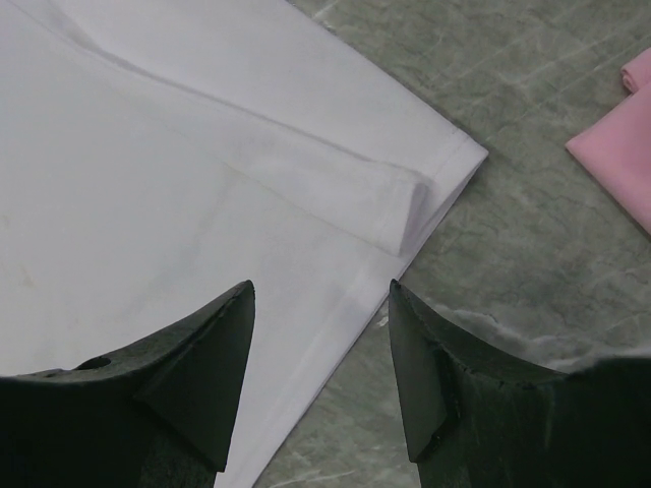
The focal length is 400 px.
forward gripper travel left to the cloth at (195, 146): 0.102 m
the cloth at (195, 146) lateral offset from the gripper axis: 0.073 m left
